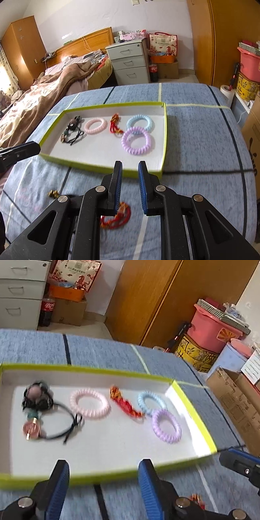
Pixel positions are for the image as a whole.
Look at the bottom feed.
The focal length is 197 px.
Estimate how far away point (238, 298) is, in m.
0.91
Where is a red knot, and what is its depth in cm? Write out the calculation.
Pixel: (124, 404)
Edges: (110, 388), (139, 419)
Size in the image = sqrt((139 - 110)**2 + (419 - 388)**2) = 42 px
Real size ~ 6.2 cm
Distance = focal length * real size / size in the image = 197 * 6.2 / 42 = 29.1 cm
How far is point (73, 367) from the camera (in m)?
0.26
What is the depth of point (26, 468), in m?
0.18
